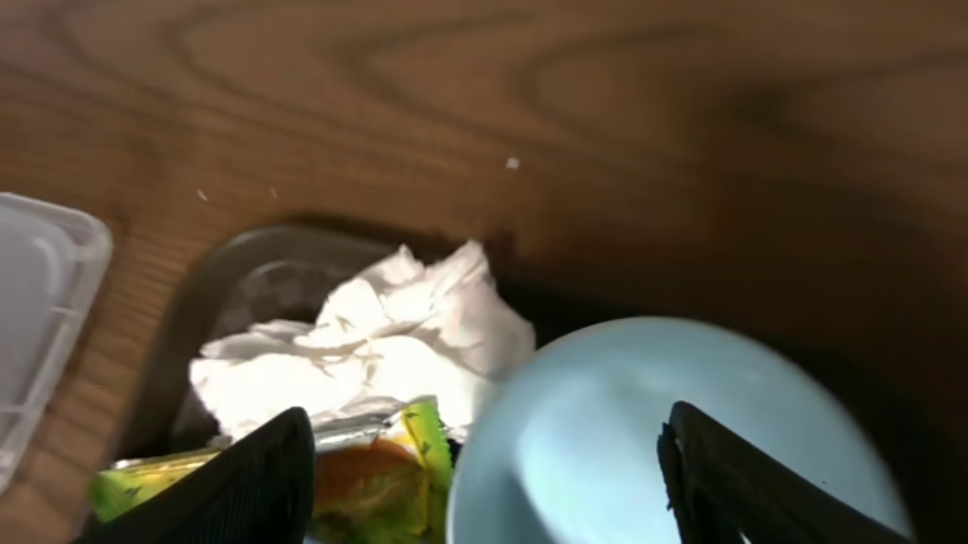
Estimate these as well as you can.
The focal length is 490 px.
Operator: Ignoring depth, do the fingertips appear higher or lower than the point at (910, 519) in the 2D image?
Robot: higher
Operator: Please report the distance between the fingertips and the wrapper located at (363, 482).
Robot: 9.9 cm
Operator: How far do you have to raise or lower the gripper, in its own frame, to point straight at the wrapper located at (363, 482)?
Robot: 7.0 cm down
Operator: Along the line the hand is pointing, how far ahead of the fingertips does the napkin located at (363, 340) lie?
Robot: 7.6 cm
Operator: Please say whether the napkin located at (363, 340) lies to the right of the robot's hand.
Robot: no
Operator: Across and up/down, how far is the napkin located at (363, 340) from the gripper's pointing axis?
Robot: 4.1 cm left and 2.4 cm down
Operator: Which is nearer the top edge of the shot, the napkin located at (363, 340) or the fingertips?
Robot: the napkin located at (363, 340)
